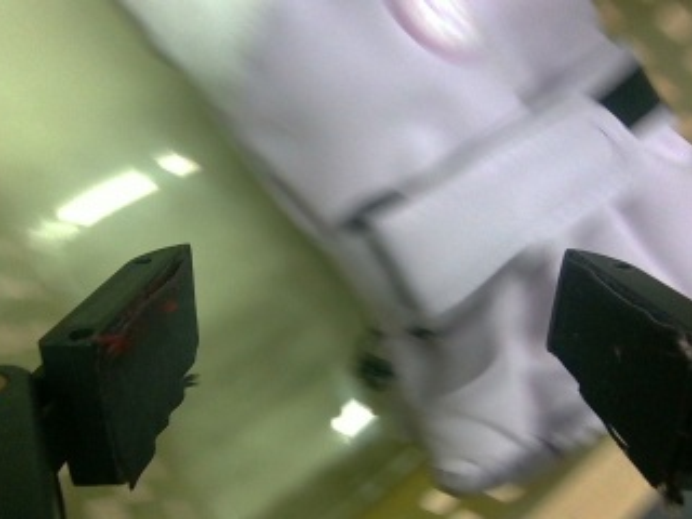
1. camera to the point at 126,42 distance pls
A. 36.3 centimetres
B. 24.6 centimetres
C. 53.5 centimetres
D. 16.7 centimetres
D
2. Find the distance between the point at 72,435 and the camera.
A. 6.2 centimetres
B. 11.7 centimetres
A
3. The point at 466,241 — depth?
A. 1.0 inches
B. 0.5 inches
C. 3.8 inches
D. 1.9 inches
C
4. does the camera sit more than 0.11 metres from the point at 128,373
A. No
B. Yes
A
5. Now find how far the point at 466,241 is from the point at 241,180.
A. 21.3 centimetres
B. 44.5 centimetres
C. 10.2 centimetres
C
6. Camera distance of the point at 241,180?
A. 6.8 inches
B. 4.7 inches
A
